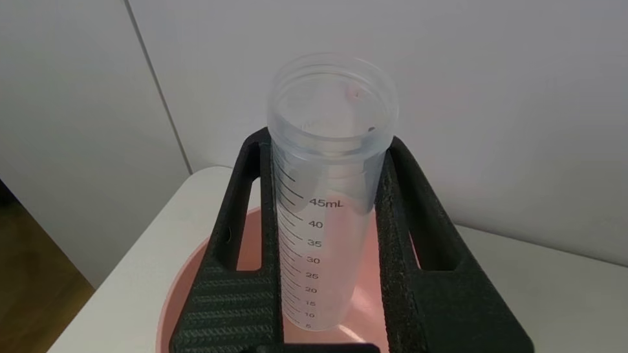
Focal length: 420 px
From where this photo was taken, how far away is point [622, 4]?
~19.3 centimetres
From where the camera stands, is point [35, 35] or point [561, 291] closer?
point [561, 291]
For this image, determine the depth of point [61, 41].
~33.5 centimetres
How much further away from here is point [80, 206] than point [625, 194]?
~32.2 centimetres
I want to know how far point [335, 50] is from the camera.
~25.8 centimetres
How far is point [625, 194] located from point [561, 291]?
~7.5 centimetres
How far would I have to move to get from point [335, 50] to point [80, 206] in a straight line?
~49.9 centimetres
